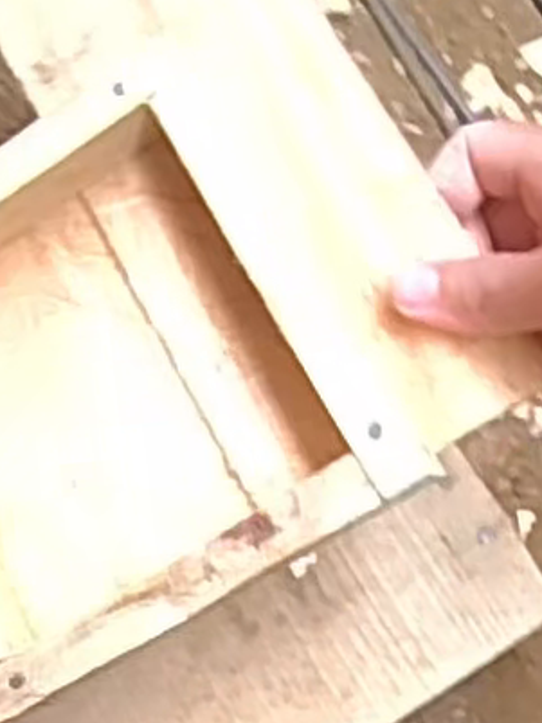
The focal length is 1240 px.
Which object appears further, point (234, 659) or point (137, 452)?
point (234, 659)

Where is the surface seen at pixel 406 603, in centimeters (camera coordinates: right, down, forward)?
(5.1, 9.1, 47.0)

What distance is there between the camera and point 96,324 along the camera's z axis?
396 millimetres

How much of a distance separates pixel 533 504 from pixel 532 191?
0.859 ft

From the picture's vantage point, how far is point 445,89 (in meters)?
0.68

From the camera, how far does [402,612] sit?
0.47m

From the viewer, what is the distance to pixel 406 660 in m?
0.46

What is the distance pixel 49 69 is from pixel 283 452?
0.497 feet

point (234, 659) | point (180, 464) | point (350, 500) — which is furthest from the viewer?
point (234, 659)

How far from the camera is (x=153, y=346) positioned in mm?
389

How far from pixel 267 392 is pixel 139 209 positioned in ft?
0.24

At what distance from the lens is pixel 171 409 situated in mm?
385

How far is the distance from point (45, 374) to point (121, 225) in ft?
0.18

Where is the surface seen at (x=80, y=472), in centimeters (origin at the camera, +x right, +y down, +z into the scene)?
(-6.0, 3.5, 39.4)

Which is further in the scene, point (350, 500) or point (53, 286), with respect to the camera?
point (53, 286)

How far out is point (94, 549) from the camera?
390 mm

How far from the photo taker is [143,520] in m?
0.39

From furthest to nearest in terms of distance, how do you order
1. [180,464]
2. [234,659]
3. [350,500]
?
[234,659]
[180,464]
[350,500]

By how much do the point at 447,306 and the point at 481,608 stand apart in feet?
0.53

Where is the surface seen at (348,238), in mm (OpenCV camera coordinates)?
(23, -37, 371)

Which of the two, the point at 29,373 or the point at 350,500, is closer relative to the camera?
the point at 350,500

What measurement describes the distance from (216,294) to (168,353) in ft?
0.08

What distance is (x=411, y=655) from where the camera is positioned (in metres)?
0.46
